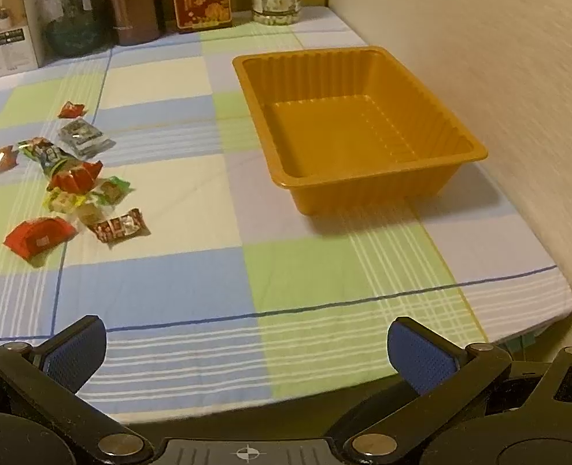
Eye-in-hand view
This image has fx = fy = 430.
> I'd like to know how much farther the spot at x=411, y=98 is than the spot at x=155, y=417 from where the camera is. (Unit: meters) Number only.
0.212
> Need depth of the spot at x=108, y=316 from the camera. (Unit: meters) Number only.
0.330
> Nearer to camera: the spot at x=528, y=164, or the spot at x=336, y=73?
spot at x=528, y=164
